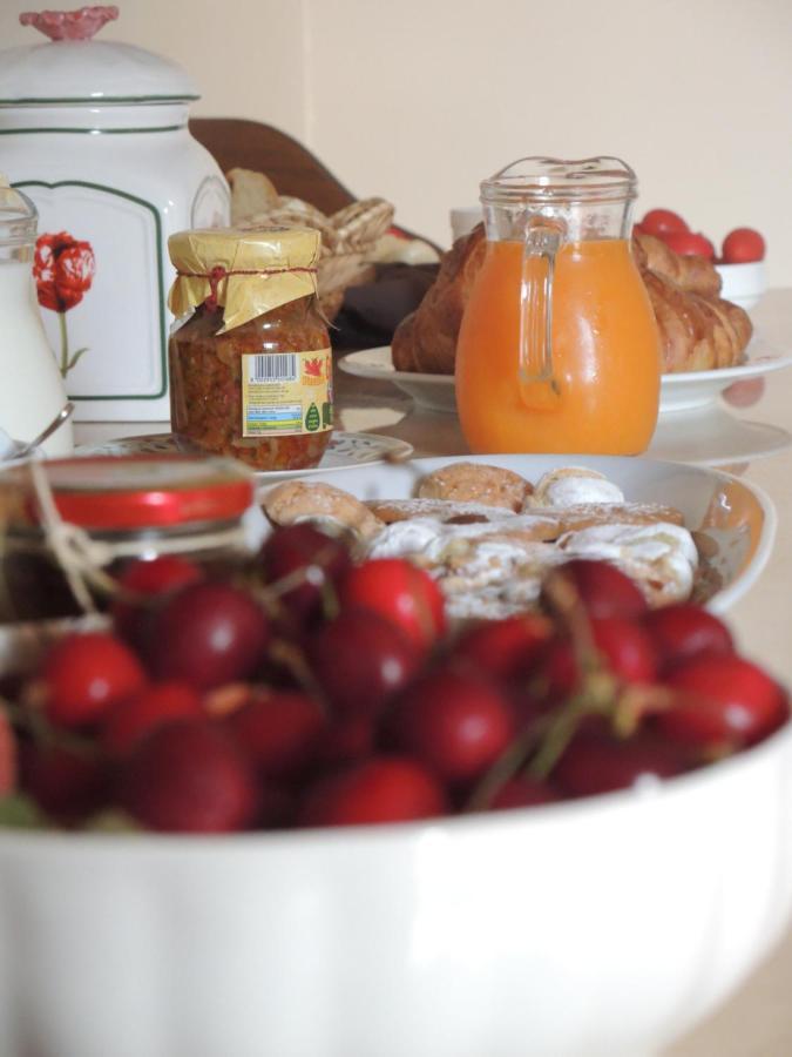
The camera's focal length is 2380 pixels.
**How far should the jaws open to grab the glass jar at pixel (557,317)? Tell me briefly.**
The width of the glass jar at pixel (557,317) is 9.1 centimetres.

**For a two-finger grasp, how wide is the jam inside jar at pixel (250,347)? Tell me briefly.**
The physical width of the jam inside jar at pixel (250,347) comes out to 7.4 centimetres.

**Let me know the length of the jam inside jar at pixel (250,347). Tell me briefly.**
At full length, the jam inside jar at pixel (250,347) measures close to 11.2 centimetres.

